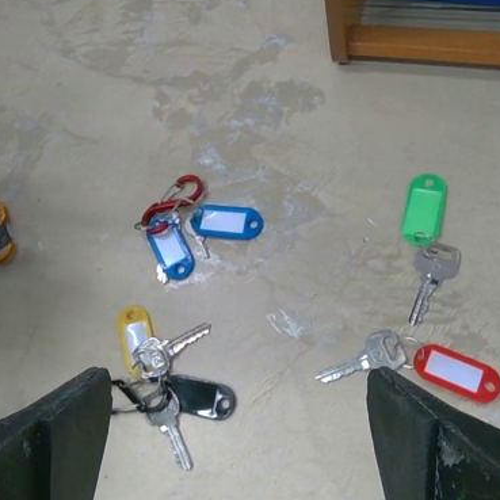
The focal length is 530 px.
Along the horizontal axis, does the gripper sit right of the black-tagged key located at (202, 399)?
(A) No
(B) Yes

(B)

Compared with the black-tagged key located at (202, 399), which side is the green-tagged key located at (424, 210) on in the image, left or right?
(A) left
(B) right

(B)

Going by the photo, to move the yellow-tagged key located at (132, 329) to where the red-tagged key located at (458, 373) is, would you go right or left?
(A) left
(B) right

(B)

